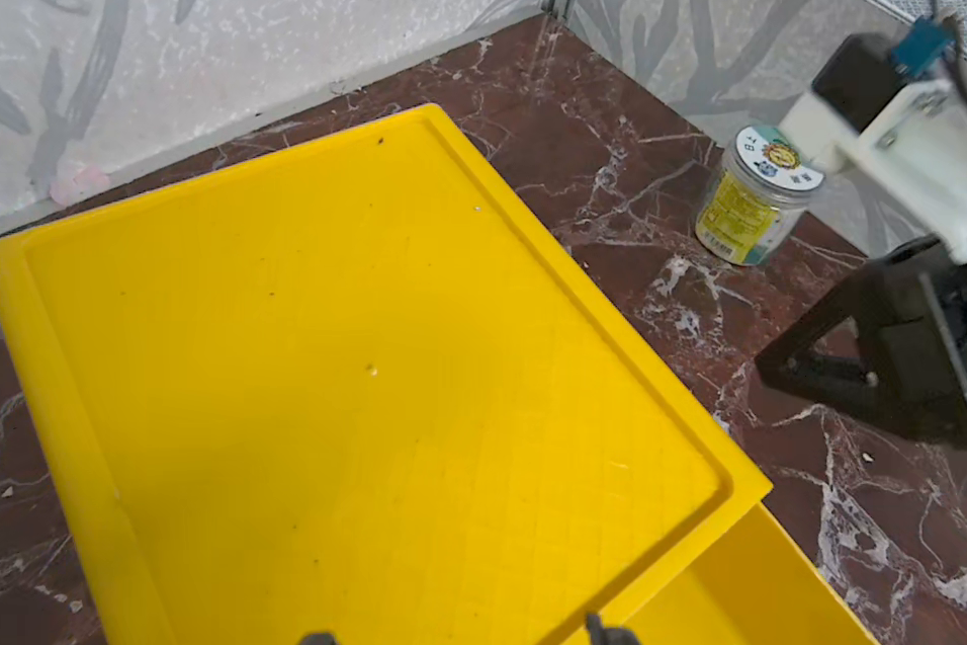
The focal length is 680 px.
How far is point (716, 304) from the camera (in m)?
0.581
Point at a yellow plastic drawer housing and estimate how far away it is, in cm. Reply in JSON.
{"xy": [365, 431], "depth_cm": 21.3}
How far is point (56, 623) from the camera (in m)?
0.359
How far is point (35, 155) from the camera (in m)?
0.522
